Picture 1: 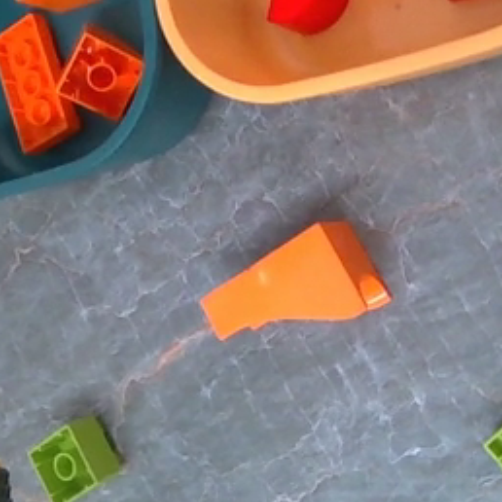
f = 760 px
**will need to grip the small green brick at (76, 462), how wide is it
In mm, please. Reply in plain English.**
40 mm or so.

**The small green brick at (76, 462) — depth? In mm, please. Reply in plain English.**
About 361 mm.

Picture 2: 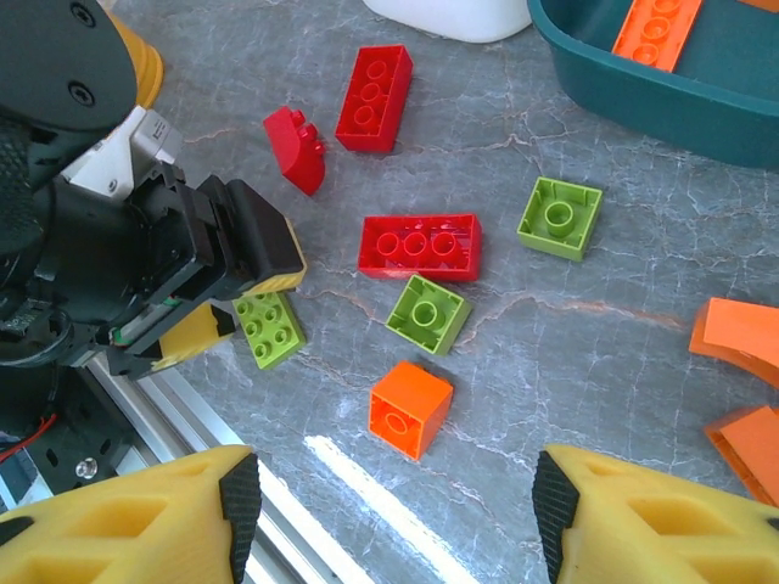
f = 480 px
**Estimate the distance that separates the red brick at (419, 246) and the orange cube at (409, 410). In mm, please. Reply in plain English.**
About 90 mm apart.

